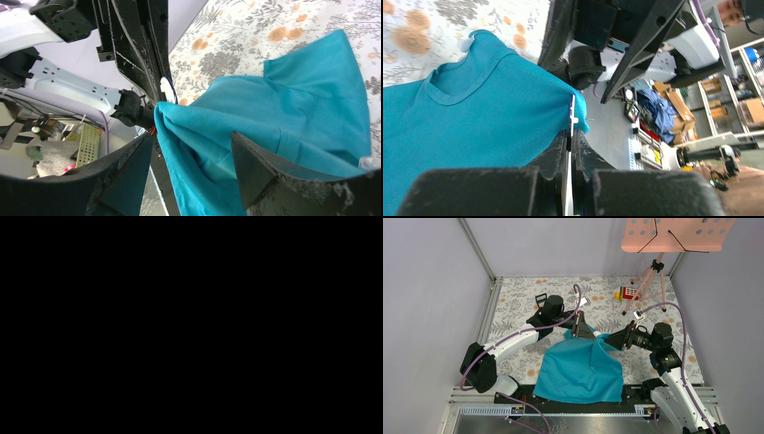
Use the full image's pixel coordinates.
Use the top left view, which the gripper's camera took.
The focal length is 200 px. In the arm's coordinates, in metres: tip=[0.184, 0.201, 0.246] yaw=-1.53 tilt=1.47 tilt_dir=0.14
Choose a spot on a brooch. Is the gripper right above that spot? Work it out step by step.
Brooch: at (168, 86)
Going straight down, the gripper lands at: (191, 134)
Gap right in the image ≈ -0.010 m
Gap up in the image ≈ 0.041 m
Image right, in the arm's axes = (cos(yaw), sin(yaw)) = (cos(-1.53), sin(-1.53)) = (0.041, -0.999)
Image up, in the arm's axes = (-sin(yaw), cos(yaw)) = (0.999, 0.041)
Move = gap right × image right + gap up × image up = -0.010 × (0.041, -0.999) + 0.041 × (0.999, 0.041) = (0.041, 0.012) m
New position = tip + move = (0.184, 0.201) + (0.041, 0.012) = (0.225, 0.213) m
Distance to move = √(0.041² + 0.012²) = 0.043 m
Lined up (within 0.02 m)? 0.043 ≥ 0.02, so no
